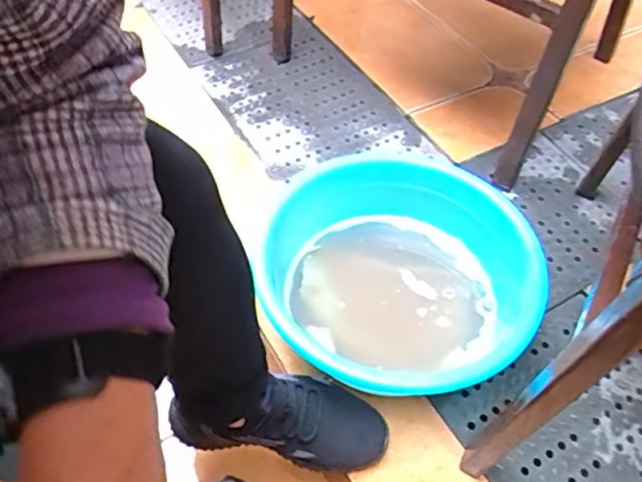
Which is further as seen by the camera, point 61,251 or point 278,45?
point 278,45

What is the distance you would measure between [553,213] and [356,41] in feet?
2.010

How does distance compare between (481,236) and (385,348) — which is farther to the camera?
(481,236)

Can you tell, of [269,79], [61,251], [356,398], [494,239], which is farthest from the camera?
[269,79]

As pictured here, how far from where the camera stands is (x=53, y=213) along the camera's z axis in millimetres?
241

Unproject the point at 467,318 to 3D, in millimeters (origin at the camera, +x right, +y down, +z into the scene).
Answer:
(195, 104, 780)

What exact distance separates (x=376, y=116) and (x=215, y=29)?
37.7 cm

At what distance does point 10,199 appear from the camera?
24.9 centimetres

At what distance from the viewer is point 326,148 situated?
1.084 meters

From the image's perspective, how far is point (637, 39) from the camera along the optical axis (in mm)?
1604

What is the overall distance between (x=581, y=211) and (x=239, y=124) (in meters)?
0.637

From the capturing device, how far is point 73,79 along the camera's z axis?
254 millimetres

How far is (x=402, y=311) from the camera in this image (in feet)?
2.578

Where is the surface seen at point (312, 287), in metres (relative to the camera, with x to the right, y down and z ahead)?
(-0.012, 0.065, 0.814)

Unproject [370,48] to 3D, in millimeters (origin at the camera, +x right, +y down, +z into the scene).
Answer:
(109, -428, 1297)

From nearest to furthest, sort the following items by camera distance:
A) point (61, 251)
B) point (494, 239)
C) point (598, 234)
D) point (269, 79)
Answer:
point (61, 251), point (494, 239), point (598, 234), point (269, 79)

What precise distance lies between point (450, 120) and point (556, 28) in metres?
0.356

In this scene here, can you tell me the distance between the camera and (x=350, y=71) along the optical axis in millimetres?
1261

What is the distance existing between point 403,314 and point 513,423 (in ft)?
0.801

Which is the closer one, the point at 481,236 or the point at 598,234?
the point at 481,236

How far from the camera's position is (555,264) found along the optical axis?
36.69 inches

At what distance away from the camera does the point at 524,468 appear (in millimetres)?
707

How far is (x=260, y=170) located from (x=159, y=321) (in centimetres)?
78.8
